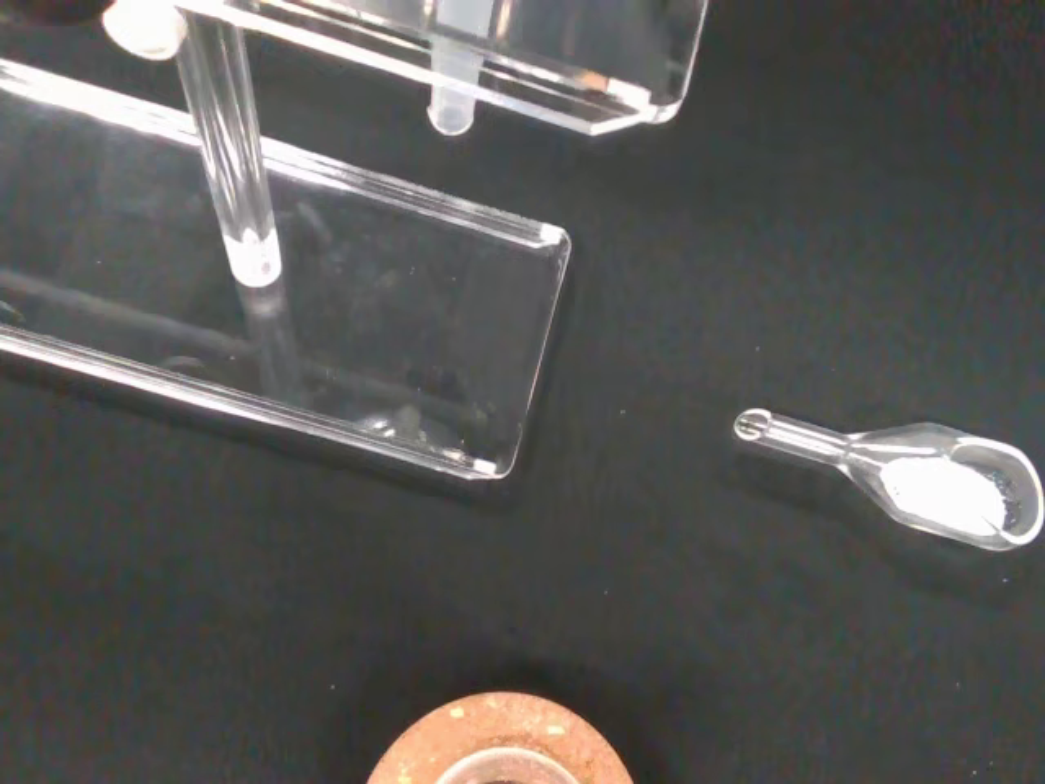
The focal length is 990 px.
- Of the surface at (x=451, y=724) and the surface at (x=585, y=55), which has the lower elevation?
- The surface at (x=451, y=724).
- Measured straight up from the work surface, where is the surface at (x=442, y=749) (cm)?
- 2.7 cm.
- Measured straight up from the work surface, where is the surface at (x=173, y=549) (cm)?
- 0.0 cm.
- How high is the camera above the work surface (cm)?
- 31.0 cm.
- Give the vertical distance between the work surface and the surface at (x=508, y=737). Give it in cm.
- 2.8 cm.
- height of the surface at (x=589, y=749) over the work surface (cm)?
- 2.8 cm.
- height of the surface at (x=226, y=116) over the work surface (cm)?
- 9.3 cm.
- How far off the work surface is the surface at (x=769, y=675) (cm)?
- 0.0 cm.
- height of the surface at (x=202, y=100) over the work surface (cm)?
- 10.0 cm.
